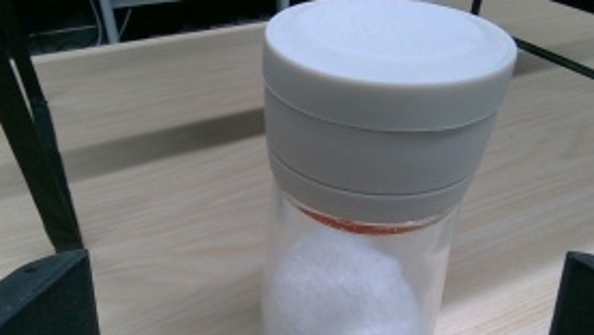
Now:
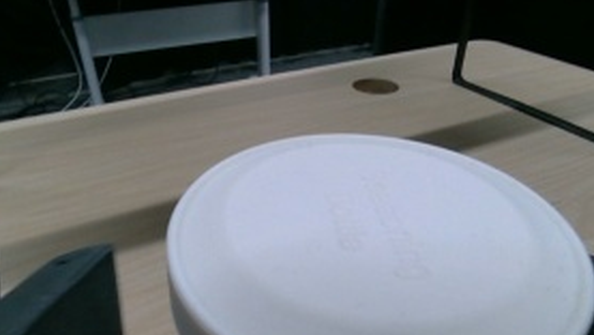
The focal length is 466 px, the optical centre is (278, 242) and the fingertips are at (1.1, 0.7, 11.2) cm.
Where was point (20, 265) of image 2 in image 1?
[83, 165]
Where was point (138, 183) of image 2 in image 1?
[179, 106]
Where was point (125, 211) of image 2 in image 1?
[171, 126]
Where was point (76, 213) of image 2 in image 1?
[126, 127]
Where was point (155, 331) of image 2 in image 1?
[201, 215]
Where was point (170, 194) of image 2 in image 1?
[210, 114]
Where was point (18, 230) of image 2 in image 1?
[76, 140]
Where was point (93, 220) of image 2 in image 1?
[143, 132]
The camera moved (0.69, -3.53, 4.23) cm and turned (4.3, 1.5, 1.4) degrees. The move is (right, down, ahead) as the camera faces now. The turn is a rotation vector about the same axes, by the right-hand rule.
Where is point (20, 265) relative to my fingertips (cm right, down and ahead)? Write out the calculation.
Match in image 1: (83, 165)
Lens distortion: small
With the camera's turn undone = (83, 165) rotated by (-4.3, -1.5, -1.4) degrees = (69, 205)
Disparity in y = 205 - 265 = -60 px
Pixels from centre = 205 - 242 = -37 px
Depth = (focal length * move down - pixels from centre * move ahead) / disparity = (466 * (-3.53) - (-37) * 4.23) / (-60) = (-1644.98 - (-156.51)) / (-60) = -1488.47 / (-60) = 24.8 cm
Right of the camera = (x - centre x) * depth / focal length = (20 - 278) * 24.8 / 466 = -13.7 cm
Down from the camera = (y - centre y) * depth / focal length = (265 - 242) * 24.8 / 466 = 1.2 cm
From the fingertips = (right, down, depth) - fingertips = (-13.7, 1.2, 24.8) - (1.1, 0.7, 11.2) = (-14.8, 0.5, 13.6) cm
Would the fingertips close on that exact spot? no
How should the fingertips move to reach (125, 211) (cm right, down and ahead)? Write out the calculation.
Match in image 1: (171, 126)
Lens distortion: small
With the camera's turn undone = (171, 126) rotated by (-4.3, -1.5, -1.4) degrees = (157, 165)
Disparity in y = 165 - 211 = -46 px
Pixels from centre = 165 - 242 = -77 px
Depth = (focal length * move down - pixels from centre * move ahead) / disparity = (466 * (-3.53) - (-77) * 4.23) / (-46) = (-1644.98 - (-325.71)) / (-46) = -1319.27 / (-46) = 28.7 cm
Right of the camera = (x - centre x) * depth / focal length = (125 - 278) * 28.7 / 466 = -9.4 cm
Down from the camera = (y - centre y) * depth / focal length = (211 - 242) * 28.7 / 466 = -1.9 cm
From the fingertips = (right, down, depth) - fingertips = (-9.4, -1.9, 28.7) - (1.1, 0.7, 11.2) = (-10.5, -2.6, 17.5) cm
Would the fingertips close on that exact spot? no
